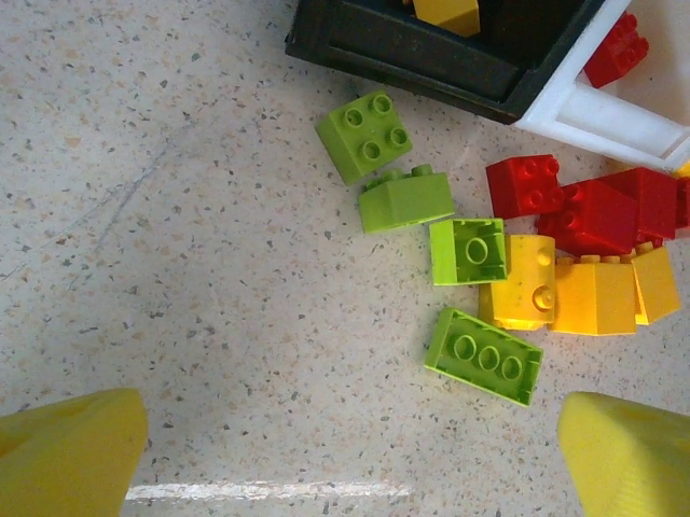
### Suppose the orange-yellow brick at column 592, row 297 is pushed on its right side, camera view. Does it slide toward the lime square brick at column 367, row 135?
Yes

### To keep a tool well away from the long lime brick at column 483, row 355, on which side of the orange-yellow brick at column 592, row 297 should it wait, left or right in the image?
Right

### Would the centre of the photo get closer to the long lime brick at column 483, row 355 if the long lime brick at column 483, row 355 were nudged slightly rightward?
No

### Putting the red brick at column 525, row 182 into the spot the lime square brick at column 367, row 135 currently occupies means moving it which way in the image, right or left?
Left

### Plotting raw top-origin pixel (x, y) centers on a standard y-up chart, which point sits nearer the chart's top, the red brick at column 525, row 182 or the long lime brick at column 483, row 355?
The long lime brick

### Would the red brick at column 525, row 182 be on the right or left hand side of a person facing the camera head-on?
Left

